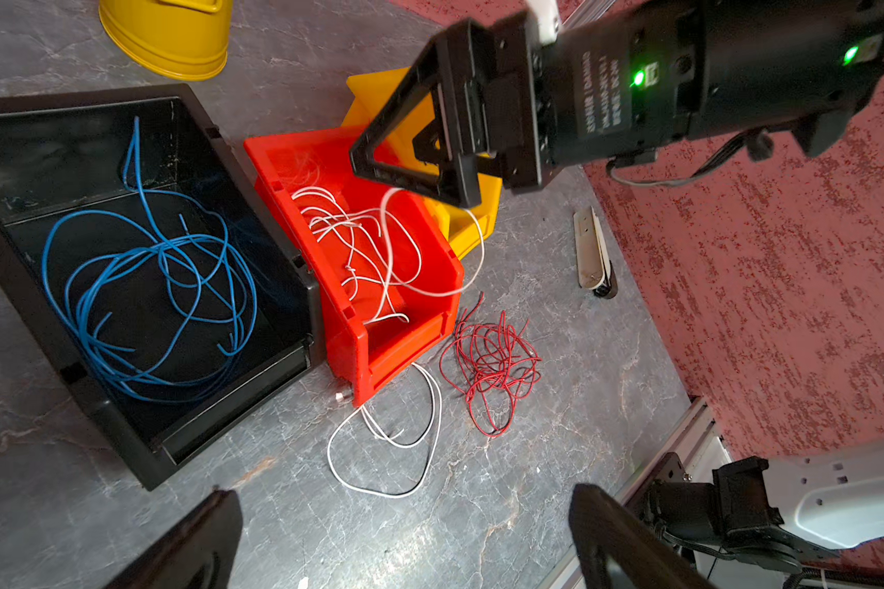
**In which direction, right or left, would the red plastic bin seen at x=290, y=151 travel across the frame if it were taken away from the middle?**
left

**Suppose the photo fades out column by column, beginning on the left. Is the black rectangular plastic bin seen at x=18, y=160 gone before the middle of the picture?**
yes

